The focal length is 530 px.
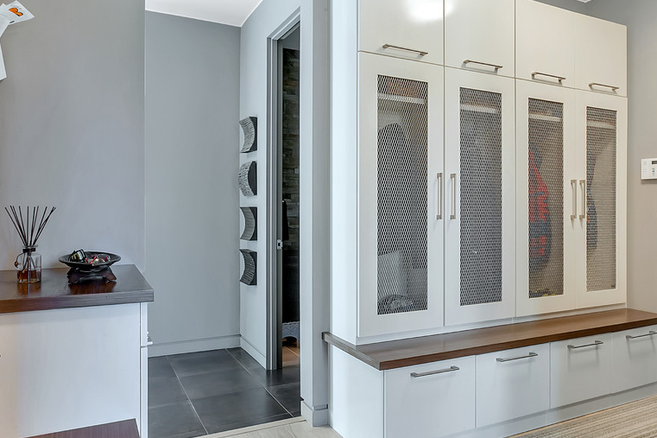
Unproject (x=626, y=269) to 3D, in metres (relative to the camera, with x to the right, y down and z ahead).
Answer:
(1.86, 0.31, 3.25)

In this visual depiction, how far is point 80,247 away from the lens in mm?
2289

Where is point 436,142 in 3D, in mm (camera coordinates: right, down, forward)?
(526, -370, 2557)

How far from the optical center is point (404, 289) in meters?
2.53

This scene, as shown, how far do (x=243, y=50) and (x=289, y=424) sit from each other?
110 inches

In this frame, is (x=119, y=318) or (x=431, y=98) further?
(x=431, y=98)

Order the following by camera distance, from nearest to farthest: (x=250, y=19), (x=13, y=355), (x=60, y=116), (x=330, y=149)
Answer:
(x=13, y=355) → (x=60, y=116) → (x=330, y=149) → (x=250, y=19)

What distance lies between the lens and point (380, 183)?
97.1 inches

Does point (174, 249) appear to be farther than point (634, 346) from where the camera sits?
Yes

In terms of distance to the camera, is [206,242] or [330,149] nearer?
[330,149]

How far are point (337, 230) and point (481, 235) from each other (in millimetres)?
748

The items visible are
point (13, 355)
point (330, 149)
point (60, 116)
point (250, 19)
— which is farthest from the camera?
point (250, 19)

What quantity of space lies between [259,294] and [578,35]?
2.65 metres

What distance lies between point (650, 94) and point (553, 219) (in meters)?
1.03

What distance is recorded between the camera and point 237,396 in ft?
10.5

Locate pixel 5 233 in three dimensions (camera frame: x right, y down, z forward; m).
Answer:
(-1.27, 0.06, 2.16)

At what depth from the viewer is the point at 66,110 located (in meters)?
2.28

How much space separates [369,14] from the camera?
2.43m

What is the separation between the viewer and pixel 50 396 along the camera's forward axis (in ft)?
4.99

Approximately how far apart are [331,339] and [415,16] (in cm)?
162

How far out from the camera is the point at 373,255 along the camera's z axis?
8.05ft

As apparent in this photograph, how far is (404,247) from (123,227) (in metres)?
1.26

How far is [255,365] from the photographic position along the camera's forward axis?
3803 millimetres
